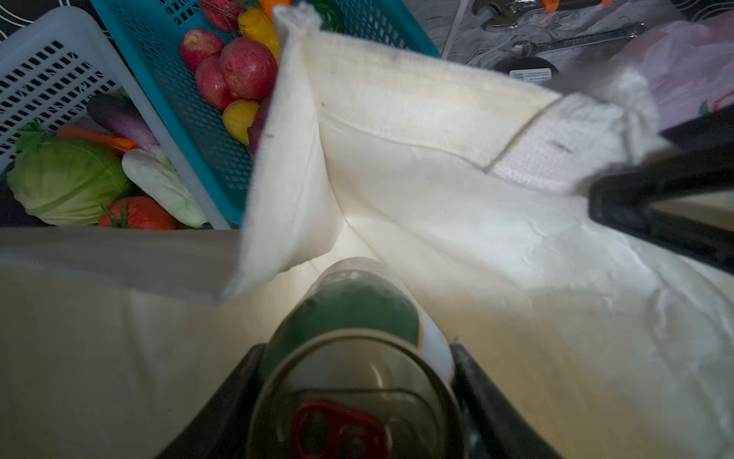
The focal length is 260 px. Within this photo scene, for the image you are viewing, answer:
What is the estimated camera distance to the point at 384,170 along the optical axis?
0.120 meters

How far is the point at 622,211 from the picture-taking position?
88 mm

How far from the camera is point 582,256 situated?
0.468ft

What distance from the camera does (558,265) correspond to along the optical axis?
0.517ft

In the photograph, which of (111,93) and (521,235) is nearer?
(521,235)

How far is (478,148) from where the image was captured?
0.092 metres

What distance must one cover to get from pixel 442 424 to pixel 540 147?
8.3 centimetres

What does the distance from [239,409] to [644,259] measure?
0.178m

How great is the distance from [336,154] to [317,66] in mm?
45

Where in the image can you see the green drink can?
[349,314]

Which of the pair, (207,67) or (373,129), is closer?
(373,129)

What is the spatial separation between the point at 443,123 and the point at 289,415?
9.3 cm

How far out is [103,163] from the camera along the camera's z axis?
301mm

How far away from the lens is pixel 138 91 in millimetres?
267

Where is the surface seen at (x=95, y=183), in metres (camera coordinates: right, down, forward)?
(-0.303, -0.034, 0.293)

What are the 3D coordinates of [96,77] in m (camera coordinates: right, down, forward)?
(-0.339, -0.165, 0.328)

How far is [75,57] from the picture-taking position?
305 mm
